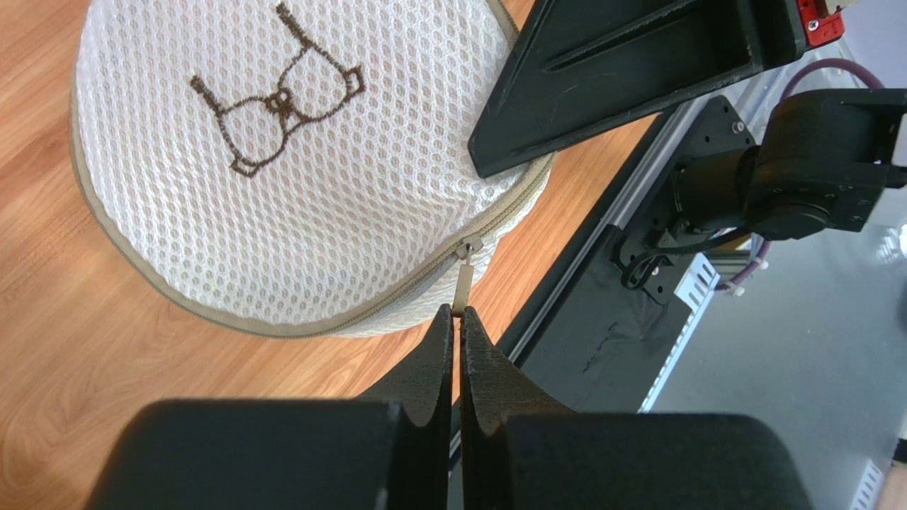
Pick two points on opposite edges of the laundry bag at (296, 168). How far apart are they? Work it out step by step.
Actual size: about 17.2 cm
Opposite edges: (77, 168), (550, 168)
Apparent size = 550 - 77 = 473 px
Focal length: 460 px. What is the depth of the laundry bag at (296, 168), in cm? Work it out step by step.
Depth = focal length * actual size / apparent size = 460 * 17.2 / 473 = 16.7 cm
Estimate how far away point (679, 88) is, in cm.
12.7
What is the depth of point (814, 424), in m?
0.491
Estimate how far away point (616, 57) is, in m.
0.130
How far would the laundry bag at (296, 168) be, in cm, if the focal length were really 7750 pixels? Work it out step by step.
Depth = focal length * actual size / apparent size = 7750 * 17.2 / 473 = 281.8 cm
